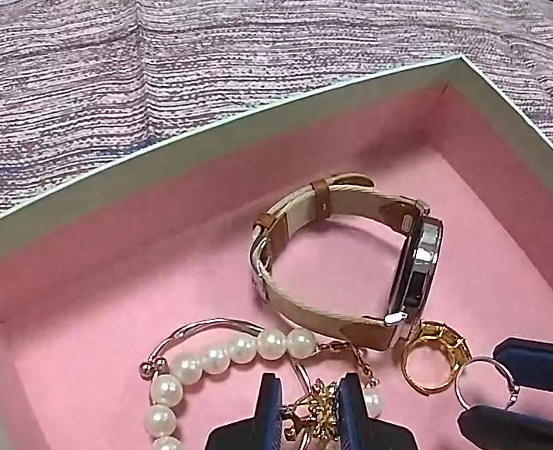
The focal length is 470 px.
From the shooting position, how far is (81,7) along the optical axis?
0.795ft

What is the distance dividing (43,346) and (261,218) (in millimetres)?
84

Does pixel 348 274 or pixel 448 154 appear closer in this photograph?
pixel 348 274

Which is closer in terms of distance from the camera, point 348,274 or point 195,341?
point 195,341

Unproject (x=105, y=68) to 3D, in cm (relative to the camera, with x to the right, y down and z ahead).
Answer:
(-8.3, -7.7, 20.9)

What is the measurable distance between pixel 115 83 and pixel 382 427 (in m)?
0.184

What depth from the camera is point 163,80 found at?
20.7 cm

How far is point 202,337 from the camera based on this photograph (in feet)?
0.480

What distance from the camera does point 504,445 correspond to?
0.104 metres

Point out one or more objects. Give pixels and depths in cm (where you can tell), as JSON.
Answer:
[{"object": "small gold ornament", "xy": [318, 413], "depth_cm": 13.6}, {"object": "beige-strapped watch", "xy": [415, 263], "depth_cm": 12.9}, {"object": "gold ring", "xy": [434, 362]}, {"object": "pearl bracelet", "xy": [168, 392]}, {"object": "white box", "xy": [187, 141], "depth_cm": 12.9}]

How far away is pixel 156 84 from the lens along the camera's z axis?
20.5 cm

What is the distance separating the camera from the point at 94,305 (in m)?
0.145

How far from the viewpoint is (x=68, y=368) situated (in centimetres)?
13.4

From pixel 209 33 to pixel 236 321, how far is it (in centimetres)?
15.8

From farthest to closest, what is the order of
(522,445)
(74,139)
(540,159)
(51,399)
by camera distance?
(74,139)
(540,159)
(51,399)
(522,445)

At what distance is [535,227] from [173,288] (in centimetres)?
14.4

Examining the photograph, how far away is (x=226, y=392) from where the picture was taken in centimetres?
13.8

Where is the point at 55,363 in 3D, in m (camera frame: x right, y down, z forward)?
(-0.072, 0.043, 0.134)
